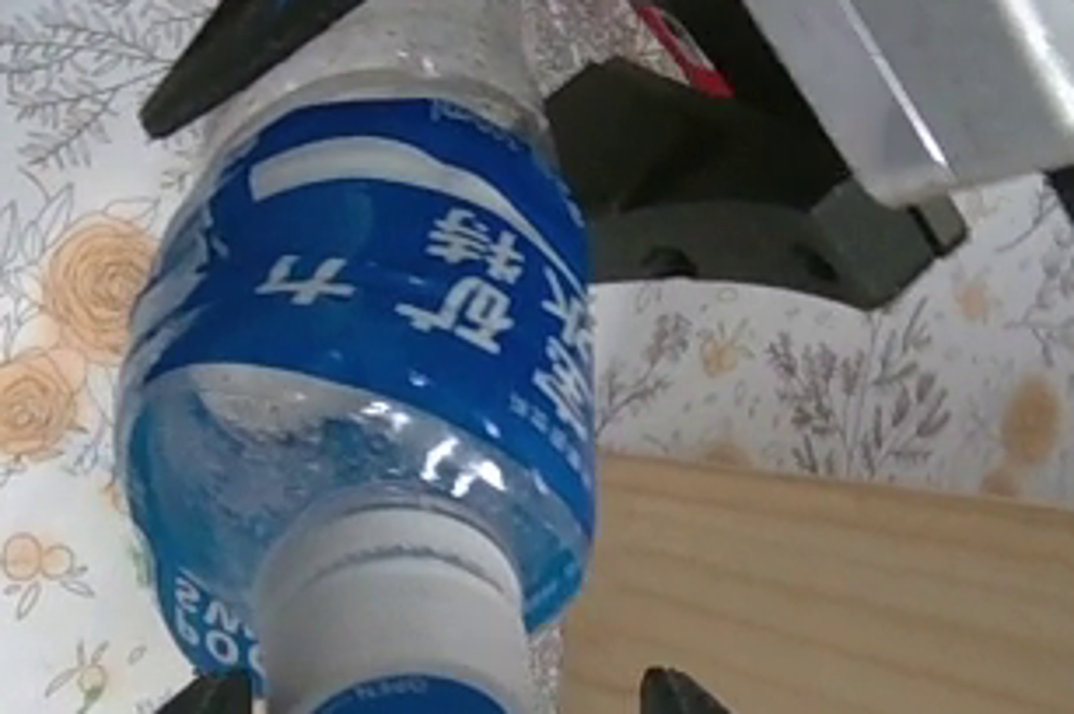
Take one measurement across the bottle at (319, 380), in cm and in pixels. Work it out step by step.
Physical size ≈ 6.0 cm
Edges: (119, 391), (590, 367)
Apparent size = √((590 − 119)² + (391 − 367)²) = 472 px
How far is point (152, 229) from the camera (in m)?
0.395
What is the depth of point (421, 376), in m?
0.159
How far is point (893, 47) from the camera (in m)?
0.125
